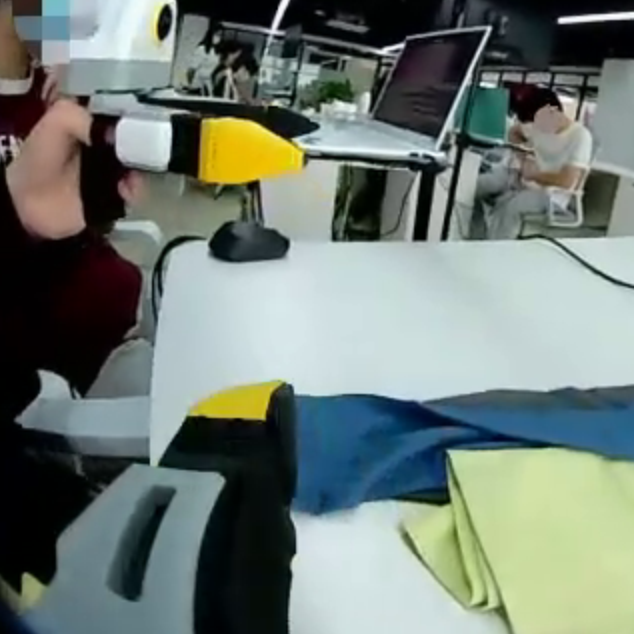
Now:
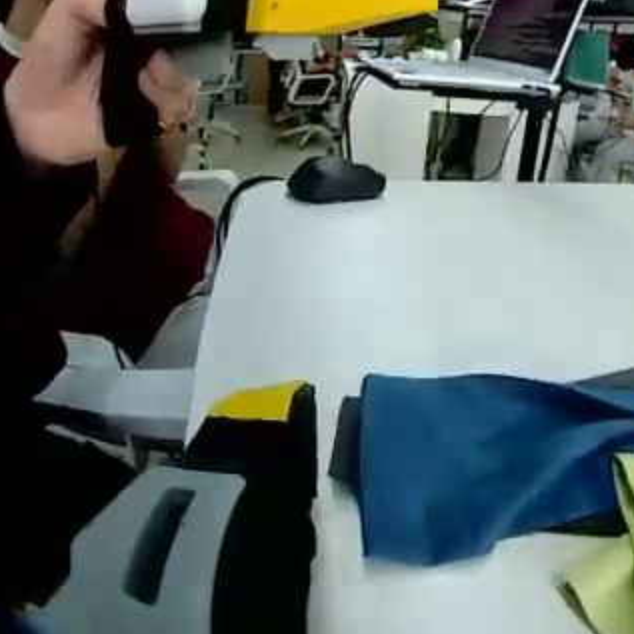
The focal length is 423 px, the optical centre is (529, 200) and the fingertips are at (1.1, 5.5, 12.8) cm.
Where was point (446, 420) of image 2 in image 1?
[324, 423]
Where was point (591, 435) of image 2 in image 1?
[430, 436]
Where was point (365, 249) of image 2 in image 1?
[276, 301]
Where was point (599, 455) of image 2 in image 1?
[435, 450]
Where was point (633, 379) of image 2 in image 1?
[475, 400]
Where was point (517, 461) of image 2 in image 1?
[373, 451]
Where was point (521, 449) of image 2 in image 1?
[377, 444]
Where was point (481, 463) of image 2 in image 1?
[348, 451]
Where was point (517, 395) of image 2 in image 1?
[379, 408]
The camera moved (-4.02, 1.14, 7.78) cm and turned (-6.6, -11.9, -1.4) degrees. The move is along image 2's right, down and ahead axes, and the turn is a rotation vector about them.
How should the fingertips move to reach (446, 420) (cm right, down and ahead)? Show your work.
Same point in image 1: (324, 423)
Lens distortion: too large to triangulate
Depth by eye ≈ 15.4 cm
Right of the camera ≈ -3.4 cm
Down from the camera ≈ 9.0 cm
Offset = (right, down, depth) - fingertips = (-3.4, 9.0, 15.4) - (1.1, 5.5, 12.8) = (-4.5, 3.5, 2.6) cm
If I closed now, would that point be between the fingertips? no
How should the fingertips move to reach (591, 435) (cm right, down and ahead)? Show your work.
Same point in image 1: (430, 436)
Lens distortion: too large to triangulate
Depth by eye ≈ 15.5 cm
Right of the camera ≈ 2.6 cm
Down from the camera ≈ 9.7 cm
Offset = (right, down, depth) - fingertips = (2.6, 9.7, 15.5) - (1.1, 5.5, 12.8) = (1.5, 4.2, 2.7) cm
If I closed now, would that point be between the fingertips? no
